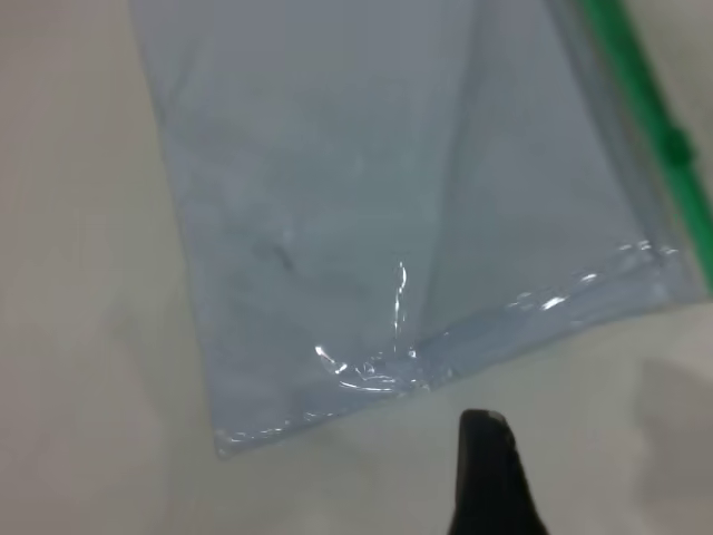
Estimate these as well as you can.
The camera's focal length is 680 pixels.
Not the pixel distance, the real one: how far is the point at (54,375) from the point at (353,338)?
Around 21.7 cm.
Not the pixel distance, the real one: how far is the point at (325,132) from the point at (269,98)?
Around 4.0 cm.
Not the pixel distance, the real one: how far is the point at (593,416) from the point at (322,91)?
Around 18.0 cm.
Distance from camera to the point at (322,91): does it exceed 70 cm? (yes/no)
no
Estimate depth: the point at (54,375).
Estimated at 41.0 cm.
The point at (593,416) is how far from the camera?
About 23.7 cm from the camera.
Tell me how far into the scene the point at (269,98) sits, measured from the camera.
32.8 cm, roughly.
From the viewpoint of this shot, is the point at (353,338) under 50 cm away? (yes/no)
yes
